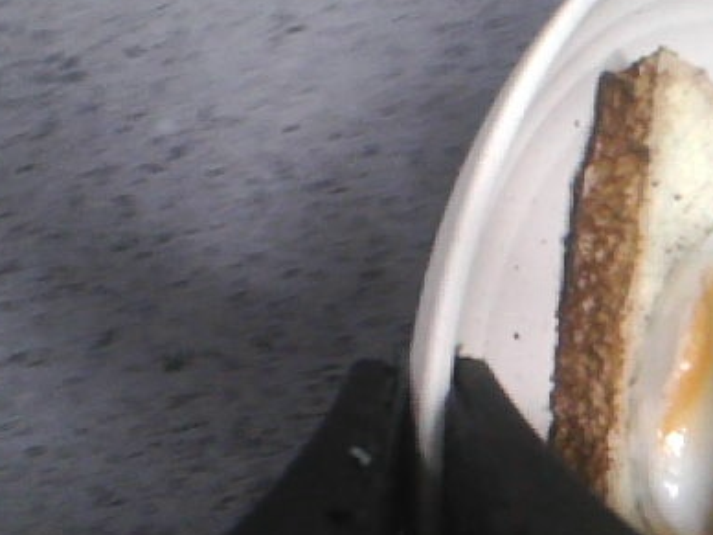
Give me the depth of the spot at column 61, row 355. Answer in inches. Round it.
7 inches.
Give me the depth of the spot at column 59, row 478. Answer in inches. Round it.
7 inches.
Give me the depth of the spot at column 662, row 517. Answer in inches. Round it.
5 inches.
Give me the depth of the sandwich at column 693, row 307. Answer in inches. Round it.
6 inches.
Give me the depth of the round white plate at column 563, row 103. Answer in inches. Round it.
6 inches.
